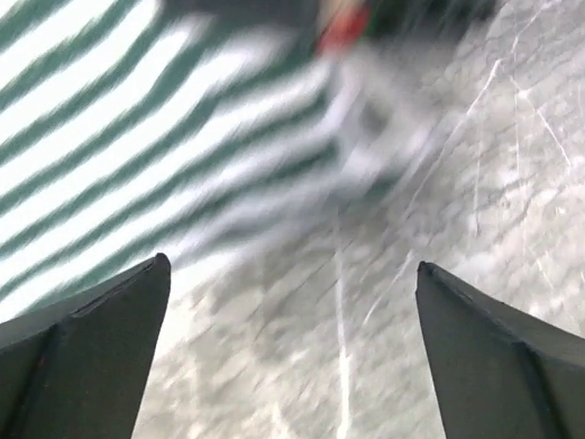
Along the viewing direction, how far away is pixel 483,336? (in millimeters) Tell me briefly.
Roughly 91 mm.
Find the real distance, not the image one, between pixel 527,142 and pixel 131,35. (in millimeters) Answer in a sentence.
That's roughly 200 mm.
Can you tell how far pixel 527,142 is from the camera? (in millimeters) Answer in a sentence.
Its depth is about 224 mm.
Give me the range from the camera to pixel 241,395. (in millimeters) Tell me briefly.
Looks like 230 mm.
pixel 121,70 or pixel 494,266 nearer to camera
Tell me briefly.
Closer: pixel 121,70
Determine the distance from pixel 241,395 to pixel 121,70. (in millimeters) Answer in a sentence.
My estimate is 170 mm.
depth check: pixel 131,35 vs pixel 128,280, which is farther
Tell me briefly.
Probably pixel 131,35.
